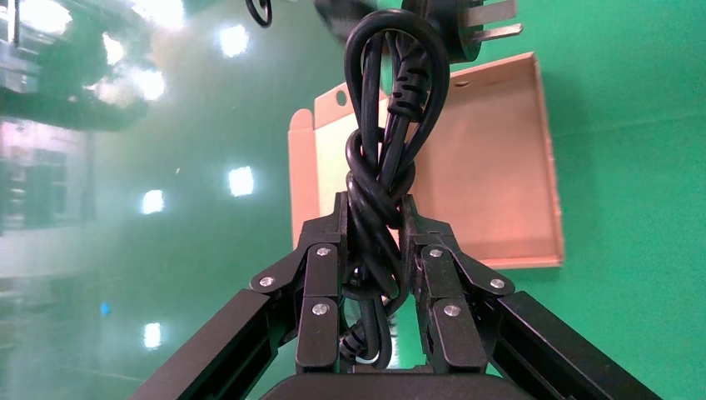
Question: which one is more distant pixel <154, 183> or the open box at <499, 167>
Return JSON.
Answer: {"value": "pixel <154, 183>"}

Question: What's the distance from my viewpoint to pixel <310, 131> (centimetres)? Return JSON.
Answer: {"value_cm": 58.7}

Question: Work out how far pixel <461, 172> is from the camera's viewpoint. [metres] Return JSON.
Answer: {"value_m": 0.470}

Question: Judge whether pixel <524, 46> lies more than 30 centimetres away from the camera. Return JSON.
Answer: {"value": true}

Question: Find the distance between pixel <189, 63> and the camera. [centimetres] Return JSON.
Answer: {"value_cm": 74.4}

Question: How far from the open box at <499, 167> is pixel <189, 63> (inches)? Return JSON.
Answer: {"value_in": 25.5}

